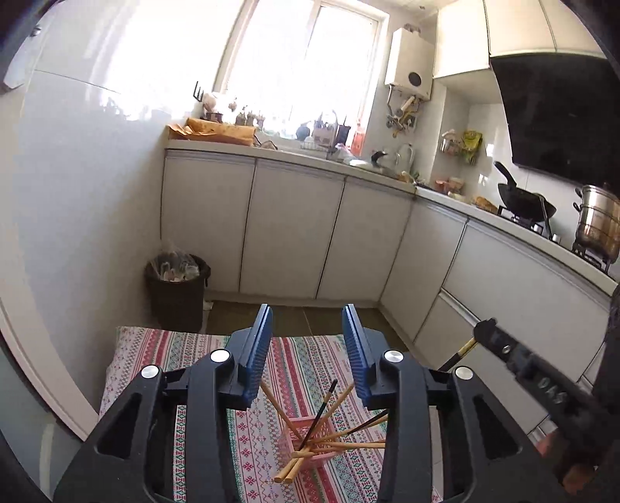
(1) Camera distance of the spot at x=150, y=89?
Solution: 19.3 inches
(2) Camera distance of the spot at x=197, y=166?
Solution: 33.8 inches
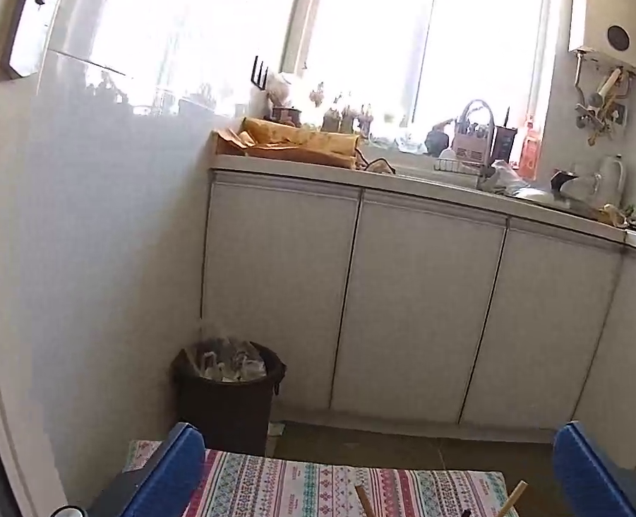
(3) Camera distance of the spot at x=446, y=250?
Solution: 44.0 inches
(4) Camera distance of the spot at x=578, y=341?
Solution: 44.6 inches
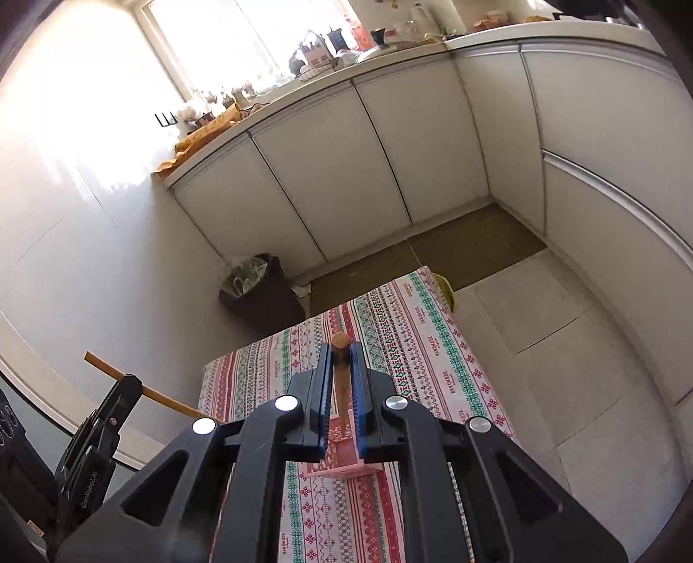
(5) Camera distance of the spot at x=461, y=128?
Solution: 32.4 inches
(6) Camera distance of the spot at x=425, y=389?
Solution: 14.8 inches
